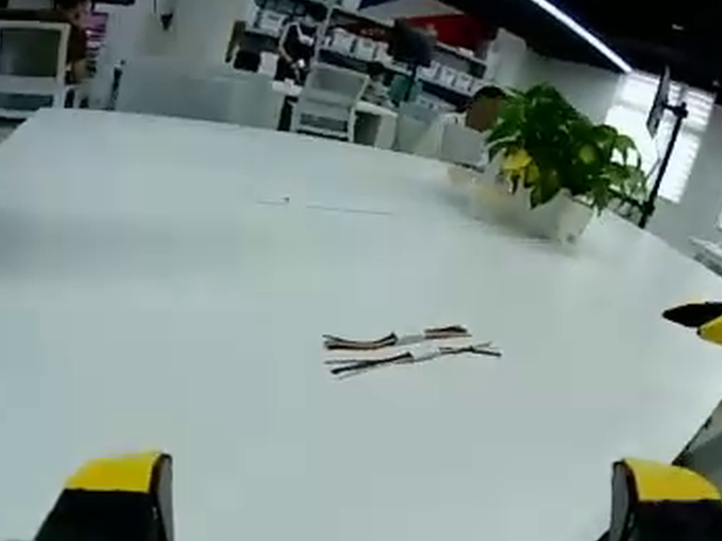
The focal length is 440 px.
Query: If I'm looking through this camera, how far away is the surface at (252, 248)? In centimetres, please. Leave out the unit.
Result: 49.2
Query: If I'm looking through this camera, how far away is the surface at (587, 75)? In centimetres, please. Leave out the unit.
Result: 562.8
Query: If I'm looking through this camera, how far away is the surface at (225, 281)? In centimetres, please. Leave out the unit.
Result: 41.1
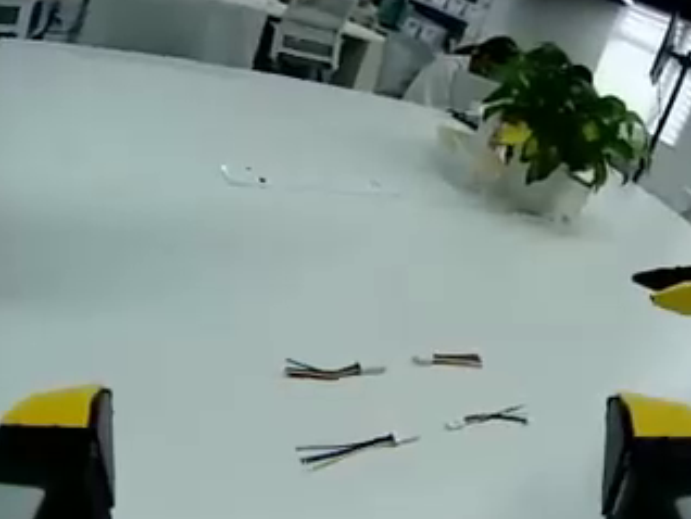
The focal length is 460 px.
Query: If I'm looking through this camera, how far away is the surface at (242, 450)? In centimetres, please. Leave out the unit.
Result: 29.7
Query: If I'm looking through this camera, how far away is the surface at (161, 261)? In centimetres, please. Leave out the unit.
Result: 42.4
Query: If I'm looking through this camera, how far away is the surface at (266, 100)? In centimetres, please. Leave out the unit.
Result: 94.1
